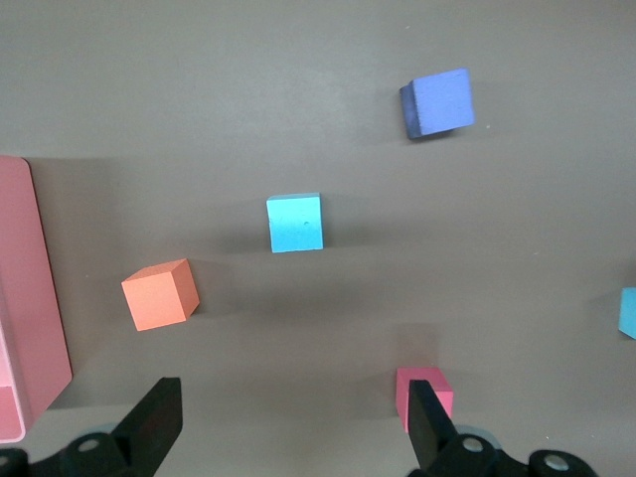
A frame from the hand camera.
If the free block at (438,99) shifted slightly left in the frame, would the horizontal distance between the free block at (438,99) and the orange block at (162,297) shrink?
yes

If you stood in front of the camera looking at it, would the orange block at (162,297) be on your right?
yes

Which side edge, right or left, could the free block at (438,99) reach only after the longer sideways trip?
left

